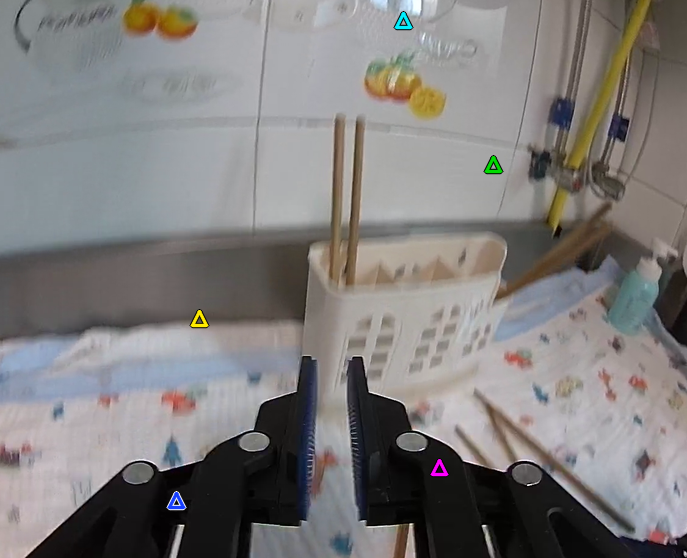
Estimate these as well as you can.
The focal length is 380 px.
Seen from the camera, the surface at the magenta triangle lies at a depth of 6.8 centimetres.
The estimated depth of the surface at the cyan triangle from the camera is 30.3 centimetres.
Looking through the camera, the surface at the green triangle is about 44.0 centimetres away.
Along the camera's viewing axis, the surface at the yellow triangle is 36.5 centimetres out.
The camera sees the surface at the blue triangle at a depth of 6.1 centimetres.
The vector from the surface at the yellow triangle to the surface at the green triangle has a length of 39.5 centimetres.
